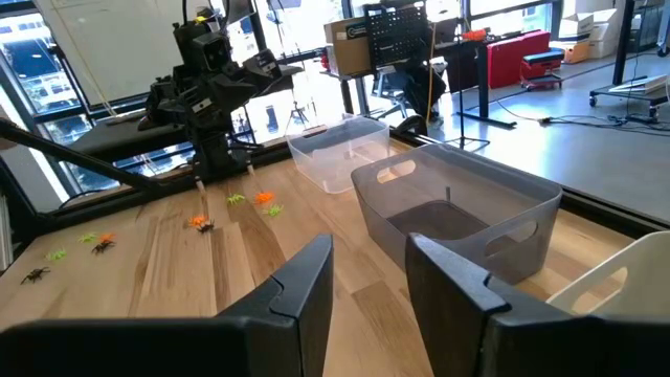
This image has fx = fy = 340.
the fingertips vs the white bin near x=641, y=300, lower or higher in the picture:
higher
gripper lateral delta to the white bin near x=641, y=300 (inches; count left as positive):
-8.0
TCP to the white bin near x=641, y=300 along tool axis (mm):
102
